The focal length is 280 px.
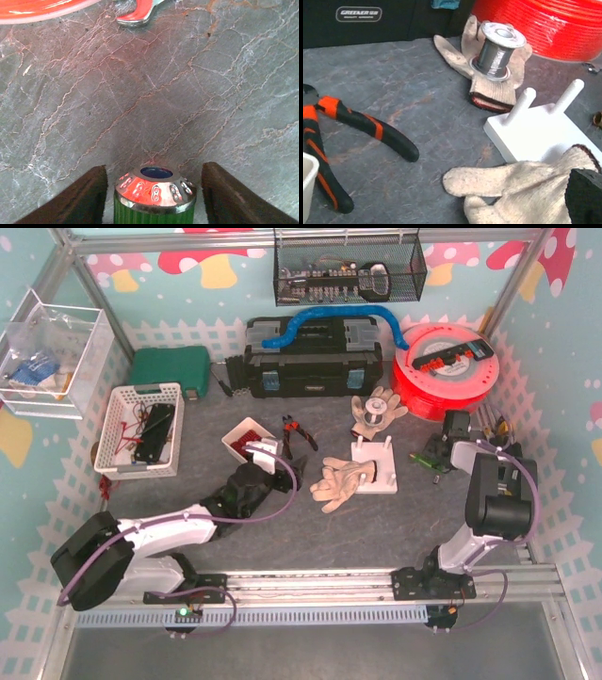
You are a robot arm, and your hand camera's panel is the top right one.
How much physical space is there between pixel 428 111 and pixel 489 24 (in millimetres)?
162

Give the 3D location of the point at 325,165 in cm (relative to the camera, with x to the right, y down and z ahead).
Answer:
(-10.9, 4.6, 23.8)

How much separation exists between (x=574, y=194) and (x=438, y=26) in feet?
1.29

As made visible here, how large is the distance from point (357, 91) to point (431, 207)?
0.17m

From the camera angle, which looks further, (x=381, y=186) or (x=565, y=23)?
(x=565, y=23)

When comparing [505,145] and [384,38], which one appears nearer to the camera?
[505,145]

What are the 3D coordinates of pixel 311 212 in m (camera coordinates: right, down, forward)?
(-0.117, 0.083, 0.229)

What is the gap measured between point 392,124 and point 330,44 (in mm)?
156

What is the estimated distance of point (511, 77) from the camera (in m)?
0.44

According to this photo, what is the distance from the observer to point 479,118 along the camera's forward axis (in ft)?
1.20

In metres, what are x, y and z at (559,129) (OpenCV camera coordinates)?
(0.135, 0.021, 0.369)

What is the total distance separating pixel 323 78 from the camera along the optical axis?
33.8cm

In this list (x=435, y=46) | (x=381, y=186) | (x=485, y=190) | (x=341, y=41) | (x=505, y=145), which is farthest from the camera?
(x=435, y=46)

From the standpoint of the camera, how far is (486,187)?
0.950 ft

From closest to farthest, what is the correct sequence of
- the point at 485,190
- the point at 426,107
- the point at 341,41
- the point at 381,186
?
the point at 381,186
the point at 485,190
the point at 426,107
the point at 341,41

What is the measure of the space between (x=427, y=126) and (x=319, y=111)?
0.12 metres

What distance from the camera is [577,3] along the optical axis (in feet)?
1.48

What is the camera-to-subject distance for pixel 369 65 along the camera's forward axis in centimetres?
37.7

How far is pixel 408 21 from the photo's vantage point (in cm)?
40.6

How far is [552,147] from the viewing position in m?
0.34

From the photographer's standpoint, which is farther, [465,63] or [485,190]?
[465,63]

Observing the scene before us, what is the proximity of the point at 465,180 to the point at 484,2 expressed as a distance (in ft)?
1.18

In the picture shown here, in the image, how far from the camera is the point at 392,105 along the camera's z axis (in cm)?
33.9
